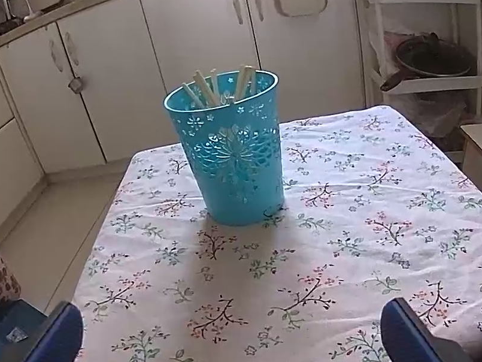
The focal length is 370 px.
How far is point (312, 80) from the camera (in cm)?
125.3
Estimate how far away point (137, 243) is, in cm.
45.8
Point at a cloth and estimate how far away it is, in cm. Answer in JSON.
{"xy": [217, 329], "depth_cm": 32.2}
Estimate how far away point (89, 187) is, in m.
1.56
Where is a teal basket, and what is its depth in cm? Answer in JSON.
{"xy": [233, 151], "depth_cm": 38.2}
